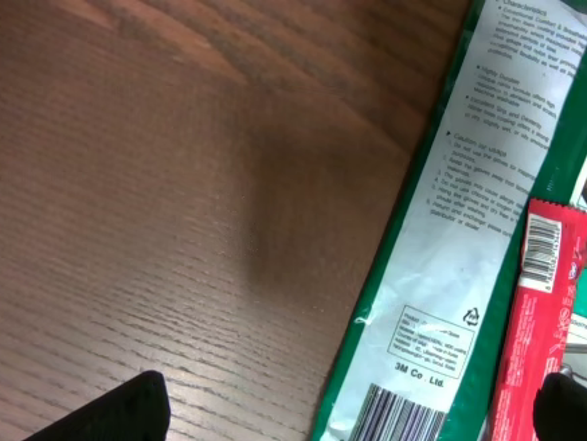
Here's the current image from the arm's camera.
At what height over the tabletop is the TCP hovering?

10.4 centimetres.

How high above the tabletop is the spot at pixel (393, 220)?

0.0 centimetres.

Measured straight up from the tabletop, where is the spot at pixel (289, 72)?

0.0 centimetres.

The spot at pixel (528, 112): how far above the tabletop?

1.5 centimetres.

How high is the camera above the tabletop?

19.9 centimetres.

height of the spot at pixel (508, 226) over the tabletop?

1.6 centimetres.

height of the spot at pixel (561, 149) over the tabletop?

1.5 centimetres.

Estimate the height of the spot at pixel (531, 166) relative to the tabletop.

1.5 centimetres.

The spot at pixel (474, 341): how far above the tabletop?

1.6 centimetres.

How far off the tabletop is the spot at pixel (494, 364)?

1.7 centimetres.

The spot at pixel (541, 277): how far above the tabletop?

2.0 centimetres.

